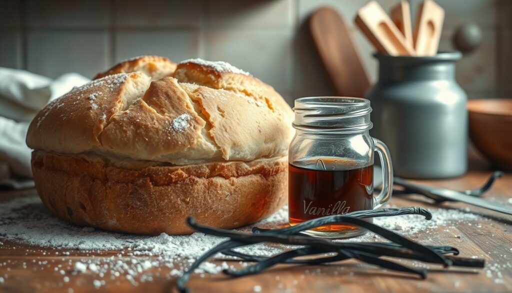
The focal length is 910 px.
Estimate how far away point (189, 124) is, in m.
0.593
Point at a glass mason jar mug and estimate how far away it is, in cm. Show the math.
Position in the image: (334, 163)
Endpoints: (334, 97), (334, 237)
Apparent span = 237 - 97 = 140 px
Physical span ~ 9.5 cm
Distance = focal length * physical span / apparent span = 910 * 9.5 / 140 = 61.8 cm
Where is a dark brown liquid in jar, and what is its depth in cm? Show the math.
Position in the image: (328, 190)
Endpoints: (288, 194), (372, 186)
Apparent span = sqrt((372 - 288)**2 + (194 - 186)**2) = 84 px
Physical span ~ 5.7 cm
Distance = focal length * physical span / apparent span = 910 * 5.7 / 84 = 61.8 cm
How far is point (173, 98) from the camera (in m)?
0.606
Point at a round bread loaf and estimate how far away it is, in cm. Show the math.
Position in the image: (164, 148)
Endpoints: (33, 156), (291, 138)
Apparent span = sqrt((291 - 33)**2 + (156 - 138)**2) = 259 px
Physical span ~ 17.4 cm
Distance = focal length * physical span / apparent span = 910 * 17.4 / 259 = 61.1 cm
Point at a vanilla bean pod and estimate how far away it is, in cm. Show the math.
Position in the image: (320, 241)
Endpoints: (189, 224), (449, 261)
Apparent span = sqrt((449 - 189)**2 + (261 - 224)**2) = 263 px
Physical span ~ 16.0 cm
Distance = focal length * physical span / apparent span = 910 * 16.0 / 263 = 55.4 cm
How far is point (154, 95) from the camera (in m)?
0.608
